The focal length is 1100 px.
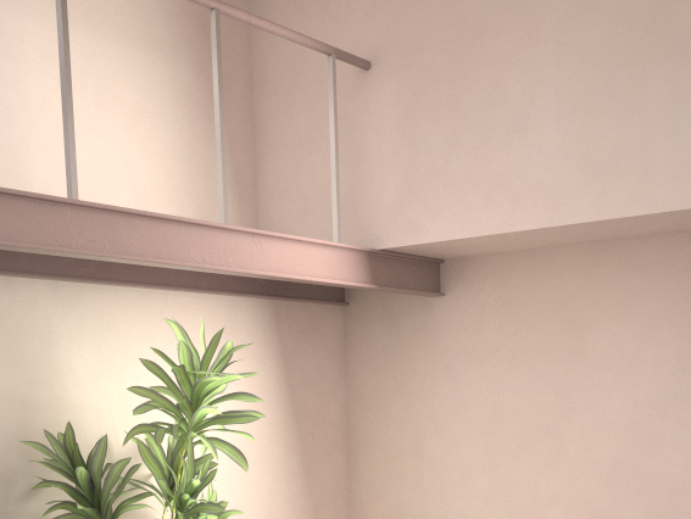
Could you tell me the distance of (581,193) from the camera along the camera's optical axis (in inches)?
215

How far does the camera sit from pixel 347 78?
633 cm

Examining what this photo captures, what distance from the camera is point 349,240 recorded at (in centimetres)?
623

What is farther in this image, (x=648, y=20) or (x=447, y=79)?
(x=447, y=79)

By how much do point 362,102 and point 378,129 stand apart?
0.18 meters

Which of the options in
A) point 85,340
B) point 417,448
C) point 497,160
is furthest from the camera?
point 417,448

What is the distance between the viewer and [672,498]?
5713 mm

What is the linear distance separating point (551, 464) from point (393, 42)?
2394mm

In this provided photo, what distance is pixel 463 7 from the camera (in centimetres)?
594

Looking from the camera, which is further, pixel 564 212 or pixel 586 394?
pixel 586 394

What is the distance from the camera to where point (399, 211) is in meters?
6.06

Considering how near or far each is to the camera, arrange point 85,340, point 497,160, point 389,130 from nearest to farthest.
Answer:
1. point 85,340
2. point 497,160
3. point 389,130

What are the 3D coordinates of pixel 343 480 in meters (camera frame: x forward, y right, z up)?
(6.88, -0.01, -1.37)

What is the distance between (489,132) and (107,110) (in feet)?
6.17

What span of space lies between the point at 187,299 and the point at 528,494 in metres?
2.19

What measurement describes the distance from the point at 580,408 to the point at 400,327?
127 centimetres

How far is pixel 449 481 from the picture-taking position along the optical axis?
650 centimetres

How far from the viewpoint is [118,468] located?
194 inches

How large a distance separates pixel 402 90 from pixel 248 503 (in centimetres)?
235

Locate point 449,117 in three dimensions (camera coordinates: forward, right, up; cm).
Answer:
(593, 52, 69)

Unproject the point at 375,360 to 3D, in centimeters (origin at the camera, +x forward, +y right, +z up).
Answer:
(688, 19, -61)

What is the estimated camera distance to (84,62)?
18.7 ft
